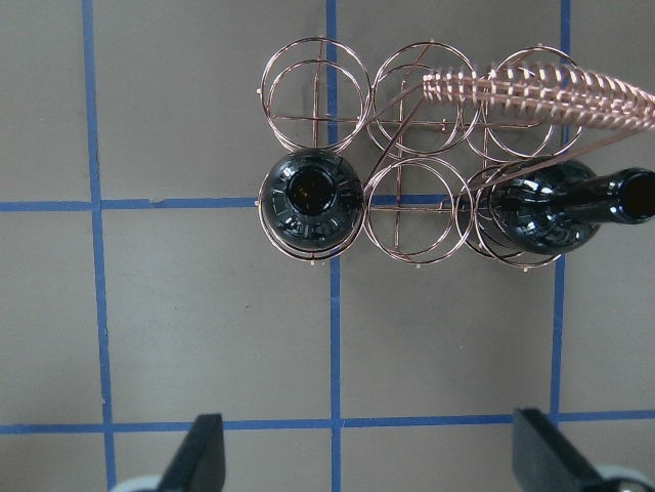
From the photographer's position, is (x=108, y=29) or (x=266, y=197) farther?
(x=108, y=29)

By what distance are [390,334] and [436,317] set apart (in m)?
0.052

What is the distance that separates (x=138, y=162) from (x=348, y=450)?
1.234 feet

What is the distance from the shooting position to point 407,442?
514 mm

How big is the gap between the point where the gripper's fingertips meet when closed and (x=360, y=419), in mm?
375

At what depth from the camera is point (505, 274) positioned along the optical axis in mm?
499

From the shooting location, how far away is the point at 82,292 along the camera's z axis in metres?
0.492

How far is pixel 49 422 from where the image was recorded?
1.657 ft

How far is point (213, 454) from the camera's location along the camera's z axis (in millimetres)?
132

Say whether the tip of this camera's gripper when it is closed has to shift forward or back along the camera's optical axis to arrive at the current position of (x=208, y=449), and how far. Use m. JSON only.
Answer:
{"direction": "back", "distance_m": 0.033}

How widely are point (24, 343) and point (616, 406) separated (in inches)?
25.21

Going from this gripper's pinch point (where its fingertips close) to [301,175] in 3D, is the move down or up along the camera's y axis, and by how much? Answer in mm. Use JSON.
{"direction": "up", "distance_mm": 93}

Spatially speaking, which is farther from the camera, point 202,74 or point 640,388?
point 640,388

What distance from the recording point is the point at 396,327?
1.647 feet

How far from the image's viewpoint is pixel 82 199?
0.483 metres

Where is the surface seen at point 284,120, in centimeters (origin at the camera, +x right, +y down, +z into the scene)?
(-5.0, -12.4, 48.1)

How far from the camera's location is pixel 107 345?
498mm

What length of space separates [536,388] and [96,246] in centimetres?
49.0

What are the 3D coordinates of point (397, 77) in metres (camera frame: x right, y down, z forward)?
(0.065, -0.167, 0.478)

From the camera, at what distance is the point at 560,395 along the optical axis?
0.512m

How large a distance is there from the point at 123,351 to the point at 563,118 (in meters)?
0.476

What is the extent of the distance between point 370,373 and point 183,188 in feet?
0.906

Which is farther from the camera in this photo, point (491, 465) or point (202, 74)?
point (491, 465)

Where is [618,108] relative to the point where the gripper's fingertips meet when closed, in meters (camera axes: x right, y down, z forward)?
(0.092, -0.109, 0.011)

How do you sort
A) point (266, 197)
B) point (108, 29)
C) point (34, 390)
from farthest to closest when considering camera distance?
point (34, 390)
point (108, 29)
point (266, 197)

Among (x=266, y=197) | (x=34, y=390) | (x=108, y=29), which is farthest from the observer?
(x=34, y=390)

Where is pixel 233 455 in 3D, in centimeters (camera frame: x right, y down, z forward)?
(-10.8, 23.0, 51.2)
